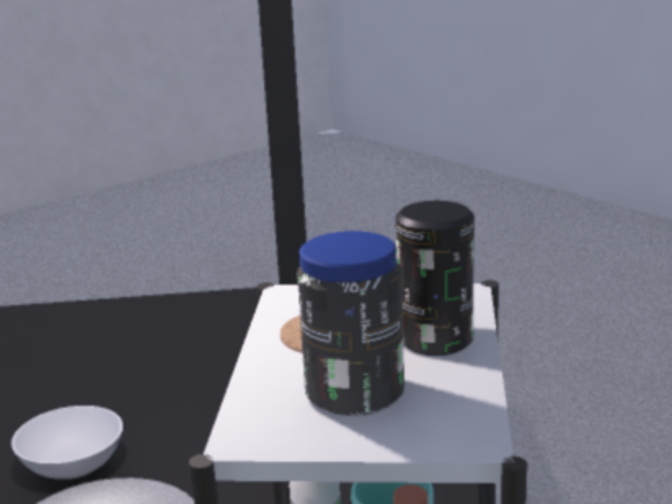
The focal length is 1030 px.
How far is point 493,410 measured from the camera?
79.8 centimetres

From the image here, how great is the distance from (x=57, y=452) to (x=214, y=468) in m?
0.631

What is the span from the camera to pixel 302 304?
0.784 metres

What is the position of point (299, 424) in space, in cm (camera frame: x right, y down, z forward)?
(-2.8, 13.3, 79.1)

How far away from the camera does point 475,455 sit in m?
0.739

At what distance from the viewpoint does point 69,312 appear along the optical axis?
1.737 meters

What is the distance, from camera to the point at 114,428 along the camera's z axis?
51.57 inches

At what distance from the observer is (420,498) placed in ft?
2.923

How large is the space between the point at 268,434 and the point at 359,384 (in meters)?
0.079

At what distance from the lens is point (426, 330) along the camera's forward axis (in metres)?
0.876

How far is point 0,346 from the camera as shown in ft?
5.332

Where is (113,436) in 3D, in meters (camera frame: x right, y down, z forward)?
(-0.285, 0.236, 1.307)

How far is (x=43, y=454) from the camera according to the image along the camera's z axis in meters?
1.303

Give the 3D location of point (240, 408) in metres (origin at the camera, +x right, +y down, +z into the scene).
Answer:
(-0.076, 0.125, 0.818)
